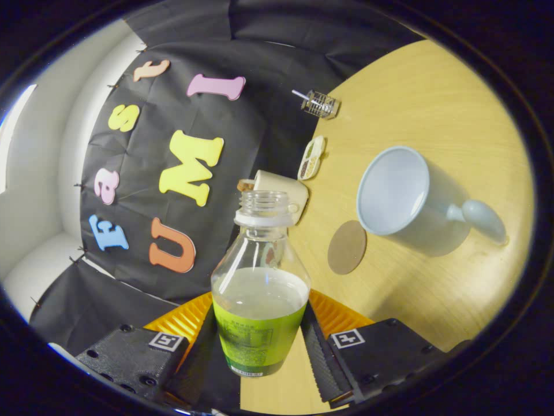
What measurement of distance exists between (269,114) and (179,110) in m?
0.45

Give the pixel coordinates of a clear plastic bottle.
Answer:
(259,277)

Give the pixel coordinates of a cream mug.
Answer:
(279, 188)

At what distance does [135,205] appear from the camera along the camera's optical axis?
807 mm

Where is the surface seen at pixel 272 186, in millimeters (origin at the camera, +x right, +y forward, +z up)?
(-13, 510, 68)

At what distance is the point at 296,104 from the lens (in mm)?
701

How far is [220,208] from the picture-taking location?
0.83 metres

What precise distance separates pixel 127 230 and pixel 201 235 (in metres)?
0.51

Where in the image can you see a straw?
[299,95]

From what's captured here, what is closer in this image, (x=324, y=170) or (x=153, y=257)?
(x=324, y=170)

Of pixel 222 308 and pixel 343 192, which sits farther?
pixel 343 192

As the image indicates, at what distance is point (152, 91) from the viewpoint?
2.087 ft

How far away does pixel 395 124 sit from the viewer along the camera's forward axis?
267 mm

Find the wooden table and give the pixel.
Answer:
(428, 104)

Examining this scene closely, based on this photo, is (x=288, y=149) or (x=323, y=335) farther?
(x=288, y=149)

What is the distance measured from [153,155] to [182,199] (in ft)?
1.04

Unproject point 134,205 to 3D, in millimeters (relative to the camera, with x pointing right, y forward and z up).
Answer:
(-783, 806, 18)

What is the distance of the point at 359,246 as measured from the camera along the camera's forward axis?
0.29m

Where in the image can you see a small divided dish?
[311,157]

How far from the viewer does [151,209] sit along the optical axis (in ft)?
2.69

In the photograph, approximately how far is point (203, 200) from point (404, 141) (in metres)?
0.81

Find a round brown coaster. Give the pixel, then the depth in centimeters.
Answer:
(347, 247), 32.5 centimeters

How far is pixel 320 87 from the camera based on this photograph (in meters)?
0.67
